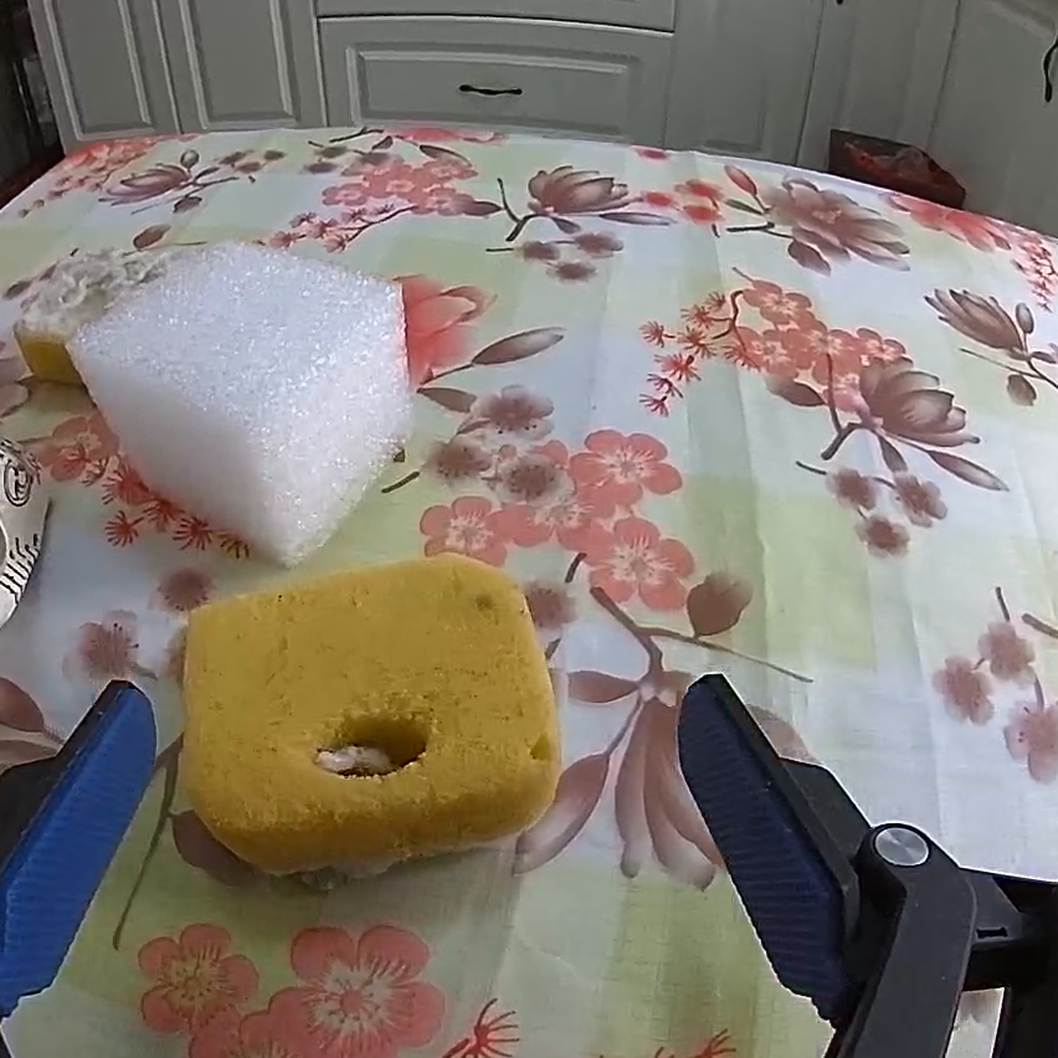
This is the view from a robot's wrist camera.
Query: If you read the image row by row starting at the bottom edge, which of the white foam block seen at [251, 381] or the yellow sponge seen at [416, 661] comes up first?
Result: The yellow sponge.
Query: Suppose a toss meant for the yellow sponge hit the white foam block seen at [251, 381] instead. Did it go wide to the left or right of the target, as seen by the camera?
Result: Left.
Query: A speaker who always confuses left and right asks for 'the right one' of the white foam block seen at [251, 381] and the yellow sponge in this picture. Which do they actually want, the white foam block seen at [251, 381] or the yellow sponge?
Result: The white foam block.
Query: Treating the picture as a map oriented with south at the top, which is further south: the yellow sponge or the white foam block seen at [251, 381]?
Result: The white foam block.
